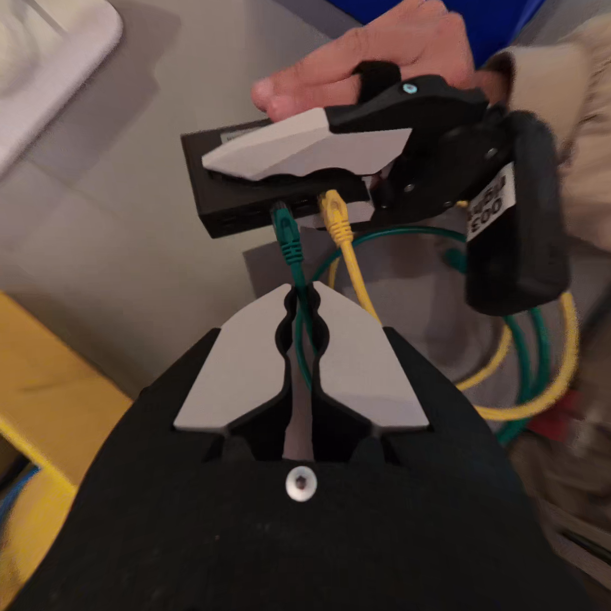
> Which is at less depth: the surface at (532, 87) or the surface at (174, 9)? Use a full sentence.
Of the surface at (174, 9) and the surface at (532, 87), the one nearer the lens is the surface at (532, 87).
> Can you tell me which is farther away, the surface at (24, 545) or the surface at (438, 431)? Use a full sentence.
Comparing the surface at (24, 545) with the surface at (438, 431), the object at greater depth is the surface at (24, 545).
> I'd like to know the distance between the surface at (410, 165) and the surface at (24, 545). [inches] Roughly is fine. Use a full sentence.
Measured point to point, the surface at (410, 165) and the surface at (24, 545) are 17 inches apart.
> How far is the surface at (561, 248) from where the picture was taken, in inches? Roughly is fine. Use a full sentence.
From where the picture was taken, the surface at (561, 248) is about 5 inches away.
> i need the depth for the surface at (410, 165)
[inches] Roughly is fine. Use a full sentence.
The distance between the lens and the surface at (410, 165) is 6 inches.
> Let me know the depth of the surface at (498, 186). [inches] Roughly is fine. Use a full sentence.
The camera sees the surface at (498, 186) at a depth of 6 inches.
